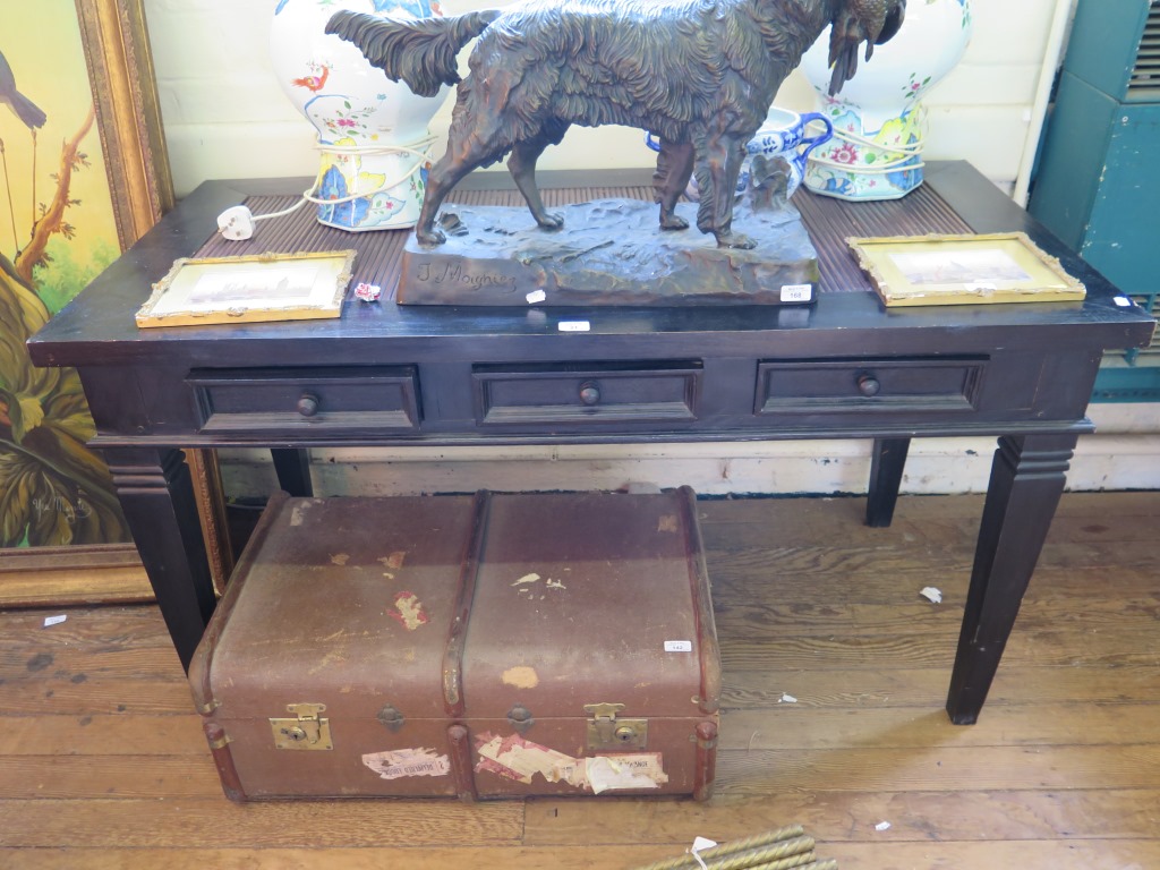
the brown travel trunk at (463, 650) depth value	1.92 m.
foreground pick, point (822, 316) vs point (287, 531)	Point (822, 316).
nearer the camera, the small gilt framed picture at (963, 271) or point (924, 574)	The small gilt framed picture at (963, 271).
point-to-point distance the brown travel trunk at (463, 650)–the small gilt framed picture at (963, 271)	0.84 m.
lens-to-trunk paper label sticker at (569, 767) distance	2.00 m.
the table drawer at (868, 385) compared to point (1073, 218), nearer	The table drawer at (868, 385).
